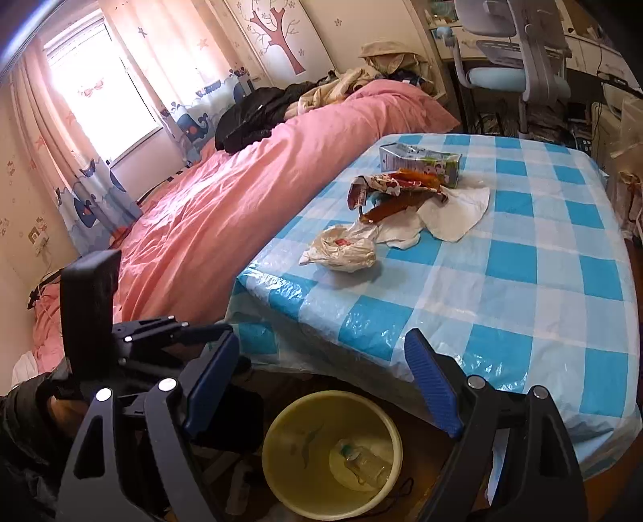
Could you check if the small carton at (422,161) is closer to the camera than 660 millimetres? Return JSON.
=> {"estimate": true}
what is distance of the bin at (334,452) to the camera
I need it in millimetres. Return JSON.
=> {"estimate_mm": 446}
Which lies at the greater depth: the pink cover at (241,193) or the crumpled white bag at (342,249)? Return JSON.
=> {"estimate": "pink cover"}
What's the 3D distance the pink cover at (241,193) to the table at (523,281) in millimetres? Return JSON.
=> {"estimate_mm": 481}
